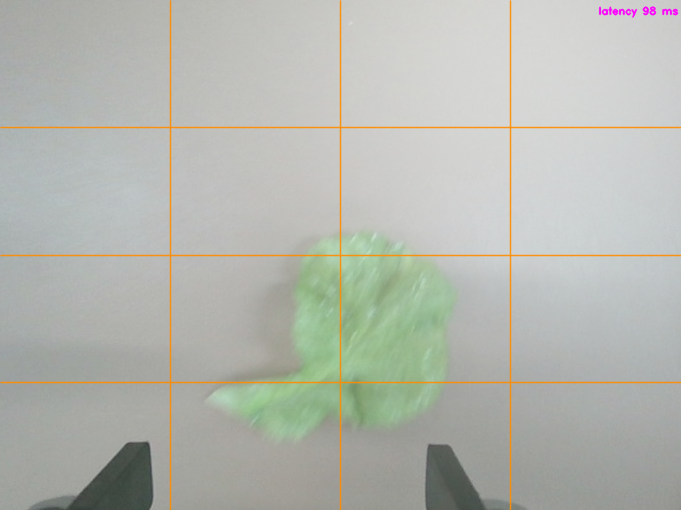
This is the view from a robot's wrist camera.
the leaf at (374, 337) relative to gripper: right: 4.7 cm, up: 2.2 cm, forward: 14.3 cm
